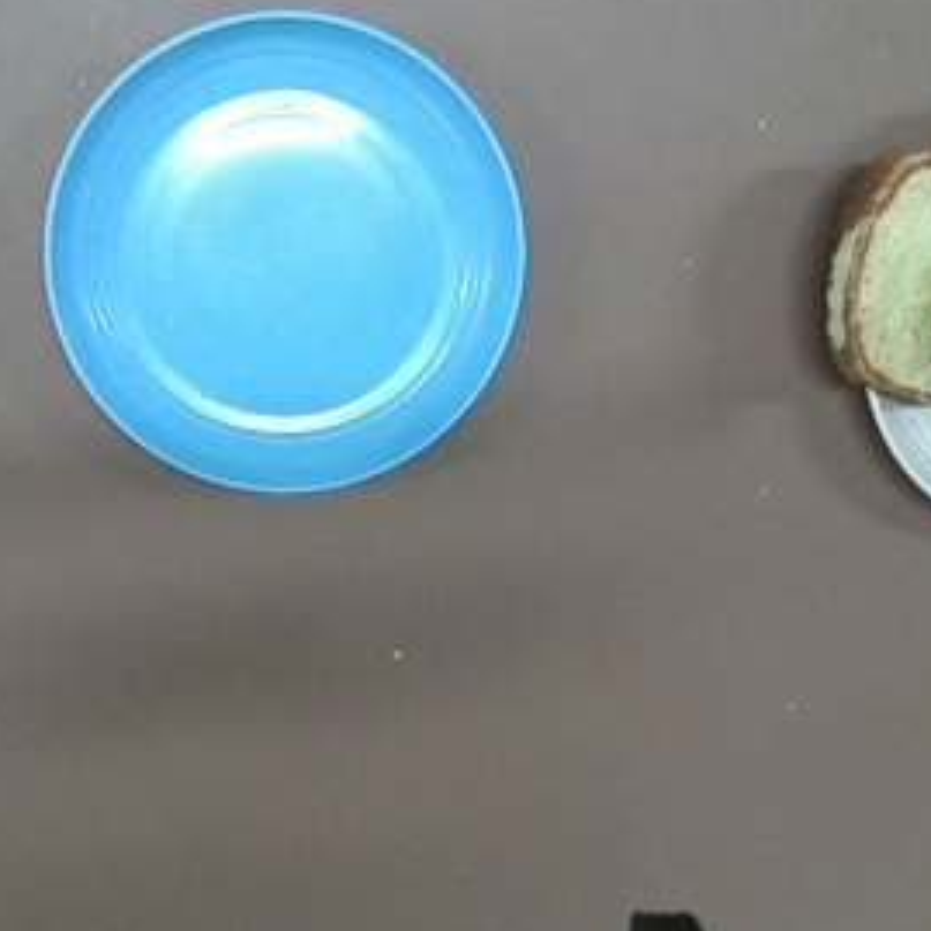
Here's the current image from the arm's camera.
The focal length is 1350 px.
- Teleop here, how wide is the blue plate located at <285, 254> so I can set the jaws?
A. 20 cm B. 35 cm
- A
